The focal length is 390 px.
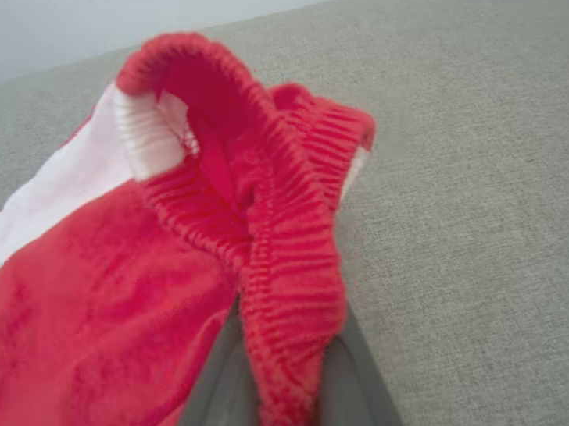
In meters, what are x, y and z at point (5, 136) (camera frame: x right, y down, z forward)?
(-0.166, -0.046, 0.231)

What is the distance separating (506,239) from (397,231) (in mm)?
44

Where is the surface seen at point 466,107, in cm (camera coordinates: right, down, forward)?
(9.6, -5.6, 19.5)

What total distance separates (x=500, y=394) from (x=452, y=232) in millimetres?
62

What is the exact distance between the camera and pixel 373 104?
0.204 meters

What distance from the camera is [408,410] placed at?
123mm

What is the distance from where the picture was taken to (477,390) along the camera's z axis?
12.3cm

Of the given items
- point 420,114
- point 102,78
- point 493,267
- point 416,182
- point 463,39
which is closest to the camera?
point 493,267

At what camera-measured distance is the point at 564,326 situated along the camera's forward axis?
13.0 cm

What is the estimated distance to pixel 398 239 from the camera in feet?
0.511

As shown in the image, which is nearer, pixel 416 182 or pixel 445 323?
pixel 445 323

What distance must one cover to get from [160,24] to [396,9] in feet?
0.931

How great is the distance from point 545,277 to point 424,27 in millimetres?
183

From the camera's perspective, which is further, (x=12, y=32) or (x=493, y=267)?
(x=12, y=32)

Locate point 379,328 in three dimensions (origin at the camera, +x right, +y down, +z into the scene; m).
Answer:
(0.035, 0.042, 0.138)

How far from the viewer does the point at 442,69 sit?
21.7cm

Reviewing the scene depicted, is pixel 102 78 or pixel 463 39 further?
pixel 102 78

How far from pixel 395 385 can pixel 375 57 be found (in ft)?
0.611

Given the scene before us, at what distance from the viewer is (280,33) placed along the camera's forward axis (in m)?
0.262

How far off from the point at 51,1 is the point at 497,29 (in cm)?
42.5

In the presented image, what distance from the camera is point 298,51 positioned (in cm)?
24.1

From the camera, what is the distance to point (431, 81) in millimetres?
211

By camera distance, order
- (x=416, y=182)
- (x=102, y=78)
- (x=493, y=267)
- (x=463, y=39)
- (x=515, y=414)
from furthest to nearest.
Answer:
(x=102, y=78)
(x=463, y=39)
(x=416, y=182)
(x=493, y=267)
(x=515, y=414)
